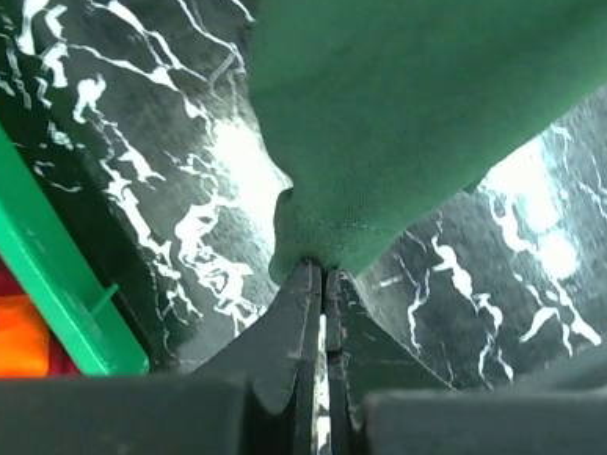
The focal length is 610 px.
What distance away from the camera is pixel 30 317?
0.837 ft

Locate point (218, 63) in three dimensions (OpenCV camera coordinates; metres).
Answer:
(-0.038, -0.075, 0.278)

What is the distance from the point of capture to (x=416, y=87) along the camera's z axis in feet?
0.763

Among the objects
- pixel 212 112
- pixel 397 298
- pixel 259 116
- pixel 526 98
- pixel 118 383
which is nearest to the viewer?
pixel 118 383

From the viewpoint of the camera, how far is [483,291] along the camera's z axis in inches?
12.02

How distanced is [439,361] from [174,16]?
231 millimetres

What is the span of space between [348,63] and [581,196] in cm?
13.7

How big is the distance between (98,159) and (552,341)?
244 millimetres

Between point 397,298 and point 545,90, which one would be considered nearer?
point 545,90

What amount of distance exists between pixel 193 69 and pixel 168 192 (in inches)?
2.33

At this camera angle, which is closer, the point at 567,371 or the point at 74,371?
the point at 74,371

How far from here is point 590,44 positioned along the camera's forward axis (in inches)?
9.09

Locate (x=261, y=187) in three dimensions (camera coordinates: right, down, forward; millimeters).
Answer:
(-20, -19, 294)

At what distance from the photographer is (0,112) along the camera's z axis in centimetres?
28.7

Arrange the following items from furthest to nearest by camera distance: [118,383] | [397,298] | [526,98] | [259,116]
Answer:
1. [397,298]
2. [259,116]
3. [526,98]
4. [118,383]

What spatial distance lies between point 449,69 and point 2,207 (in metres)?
0.179

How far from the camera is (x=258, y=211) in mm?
297

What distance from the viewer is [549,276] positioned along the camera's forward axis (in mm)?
302

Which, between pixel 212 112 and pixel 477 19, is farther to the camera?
pixel 212 112

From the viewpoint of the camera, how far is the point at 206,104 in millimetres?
283

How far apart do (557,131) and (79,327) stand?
0.751 ft

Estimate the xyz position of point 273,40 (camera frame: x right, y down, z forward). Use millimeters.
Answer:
(-12, -77, 249)

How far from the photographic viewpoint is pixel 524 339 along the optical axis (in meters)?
0.312
